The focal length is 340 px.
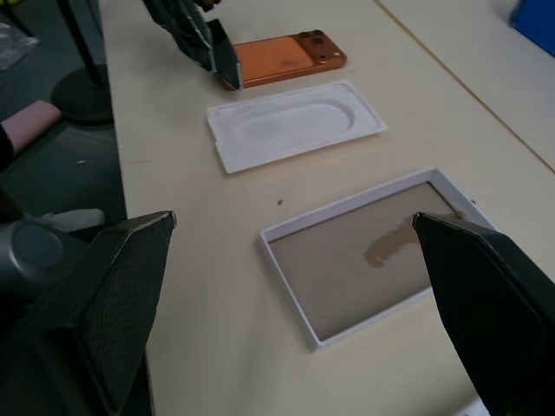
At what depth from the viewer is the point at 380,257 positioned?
253mm

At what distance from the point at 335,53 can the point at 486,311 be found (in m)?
0.382

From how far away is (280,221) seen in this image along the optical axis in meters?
0.278

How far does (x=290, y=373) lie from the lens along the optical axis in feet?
0.684

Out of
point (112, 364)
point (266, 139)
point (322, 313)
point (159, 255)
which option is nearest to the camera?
point (112, 364)

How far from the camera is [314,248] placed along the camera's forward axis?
0.261m

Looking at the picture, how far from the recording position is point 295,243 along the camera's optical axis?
0.265 meters

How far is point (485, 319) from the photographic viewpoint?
6.8cm

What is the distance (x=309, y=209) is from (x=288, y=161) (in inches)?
2.23

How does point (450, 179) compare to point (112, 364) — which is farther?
point (450, 179)

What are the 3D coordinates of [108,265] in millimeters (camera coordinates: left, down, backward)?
(30, 11, -62)

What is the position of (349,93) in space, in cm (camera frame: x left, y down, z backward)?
(-8.1, -12.2, -36.6)

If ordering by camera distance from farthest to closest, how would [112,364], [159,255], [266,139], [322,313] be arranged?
1. [266,139]
2. [322,313]
3. [159,255]
4. [112,364]

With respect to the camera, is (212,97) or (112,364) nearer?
(112,364)

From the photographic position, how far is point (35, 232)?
1.262ft

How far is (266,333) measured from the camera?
224 millimetres

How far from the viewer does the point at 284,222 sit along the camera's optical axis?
0.862 feet

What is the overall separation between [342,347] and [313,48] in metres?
0.328

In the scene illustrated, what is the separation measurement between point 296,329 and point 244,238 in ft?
0.266

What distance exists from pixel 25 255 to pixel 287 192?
29.2cm

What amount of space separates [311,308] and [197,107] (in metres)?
0.235

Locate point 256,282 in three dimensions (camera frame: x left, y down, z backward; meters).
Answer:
(0.013, 0.055, -0.246)

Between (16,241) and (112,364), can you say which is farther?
(16,241)
